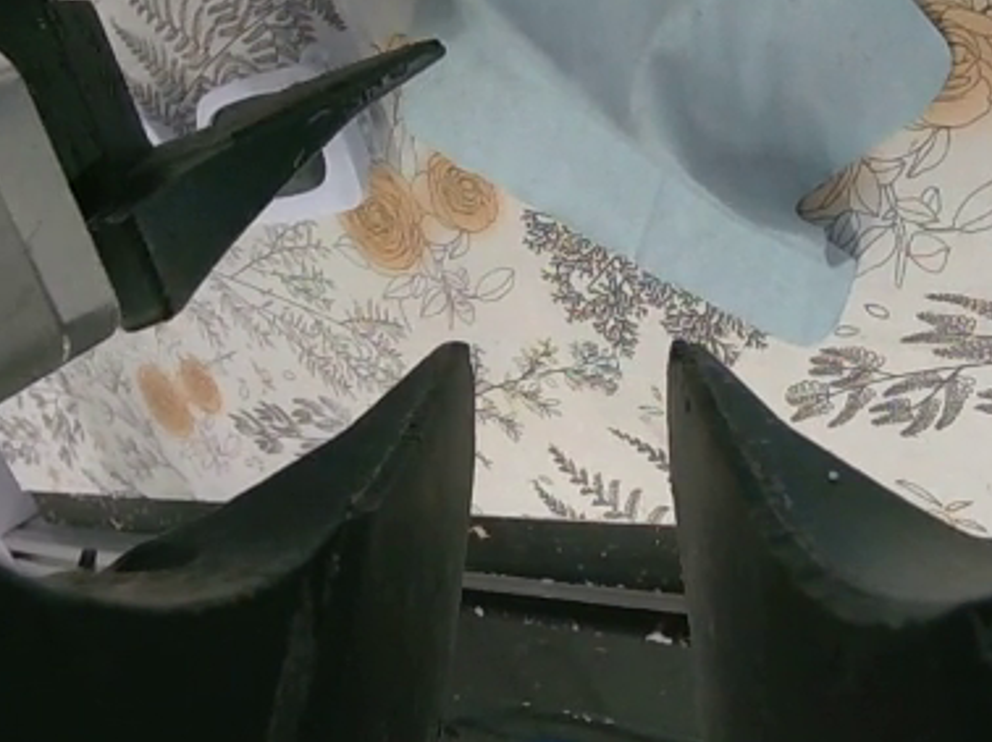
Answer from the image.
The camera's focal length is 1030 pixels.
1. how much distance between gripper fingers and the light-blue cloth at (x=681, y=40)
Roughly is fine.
12 cm
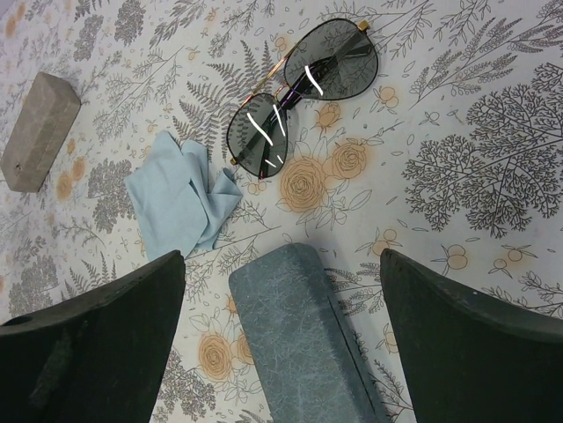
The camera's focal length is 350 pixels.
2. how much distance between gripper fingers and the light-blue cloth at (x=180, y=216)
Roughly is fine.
20 cm
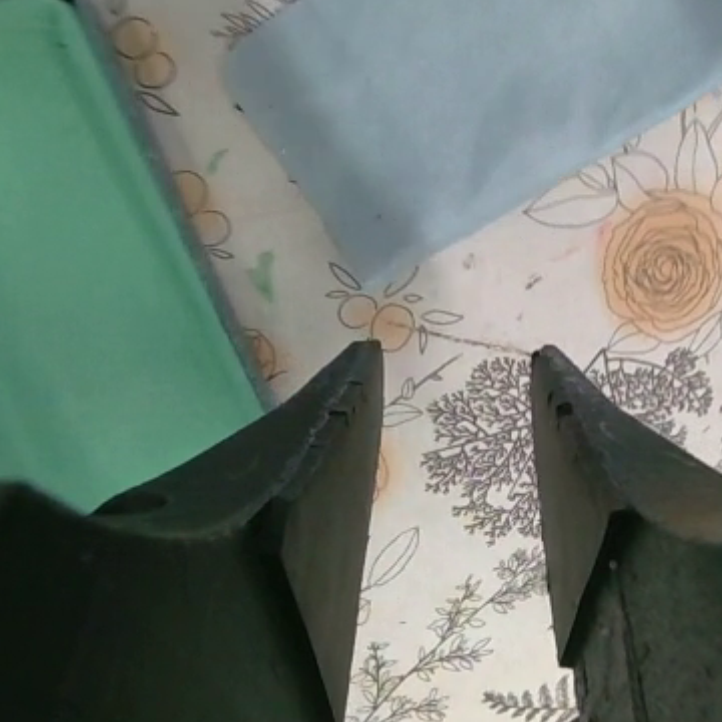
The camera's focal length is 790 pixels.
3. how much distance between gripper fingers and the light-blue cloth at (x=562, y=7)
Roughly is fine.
10 cm
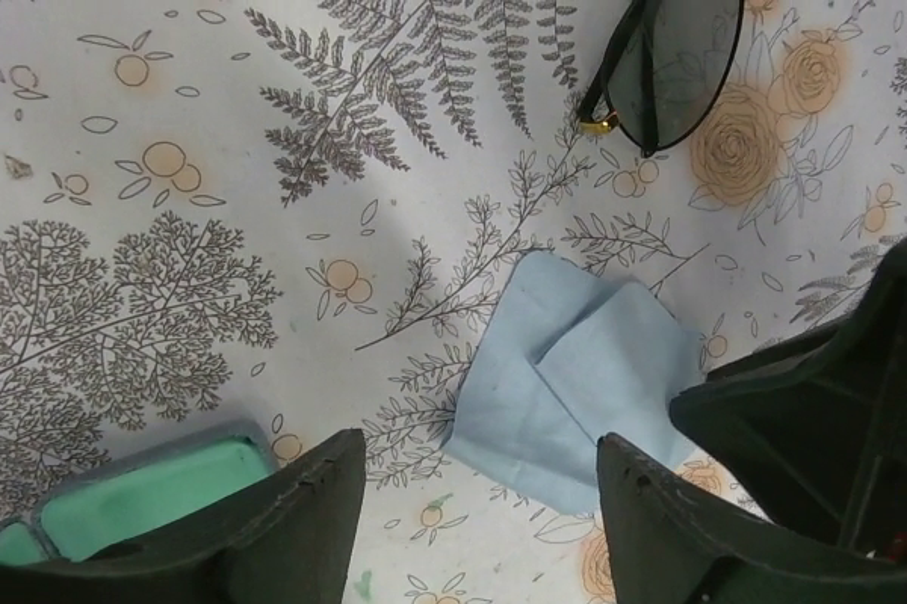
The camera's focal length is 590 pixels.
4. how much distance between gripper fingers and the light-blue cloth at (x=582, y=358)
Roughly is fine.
9 cm
